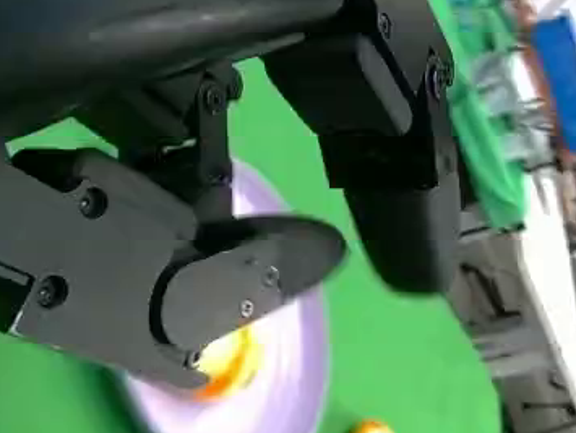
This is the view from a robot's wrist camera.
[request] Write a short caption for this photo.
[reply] Dark robotic fingers hover over a pale purple dish on a bright green surface.
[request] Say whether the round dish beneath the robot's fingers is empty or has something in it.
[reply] It has something yellow and orange in it.
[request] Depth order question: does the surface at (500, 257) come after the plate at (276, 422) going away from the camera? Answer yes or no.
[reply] yes
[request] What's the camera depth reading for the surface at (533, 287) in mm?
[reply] 1169 millimetres
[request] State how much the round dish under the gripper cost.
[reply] I can't tell what the dish cost from a photo.
